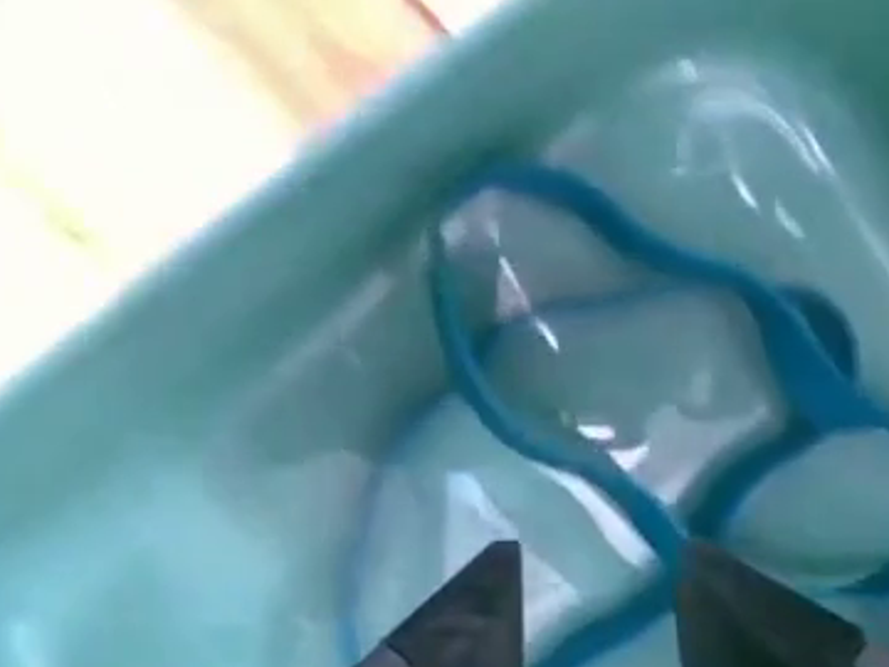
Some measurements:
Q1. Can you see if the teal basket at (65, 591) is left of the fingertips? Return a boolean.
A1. True

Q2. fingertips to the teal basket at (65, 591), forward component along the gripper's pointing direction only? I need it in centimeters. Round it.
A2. 6 cm.

